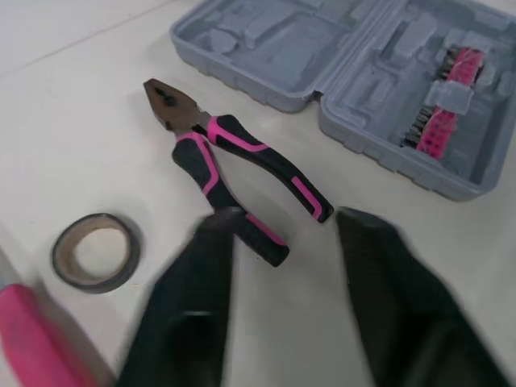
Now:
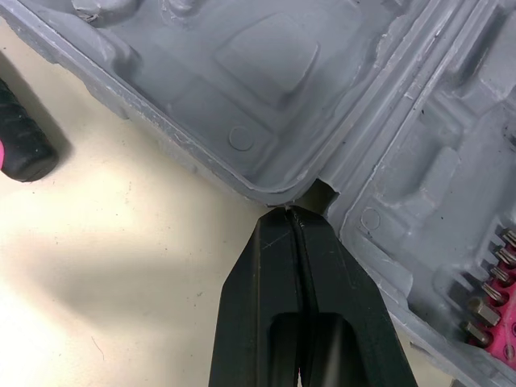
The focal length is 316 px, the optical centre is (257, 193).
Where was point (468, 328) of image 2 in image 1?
on the gripper
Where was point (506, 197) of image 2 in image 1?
out of view
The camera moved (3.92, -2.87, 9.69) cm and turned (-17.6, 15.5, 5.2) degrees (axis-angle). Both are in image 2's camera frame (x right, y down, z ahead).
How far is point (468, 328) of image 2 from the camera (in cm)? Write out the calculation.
Match in image 1: it moves with the camera, so can't triangulate
Depth ≈ 10.1 cm
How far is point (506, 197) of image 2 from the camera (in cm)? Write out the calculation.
Match in image 1: out of view, so can't triangulate
Depth ≈ 11.9 cm
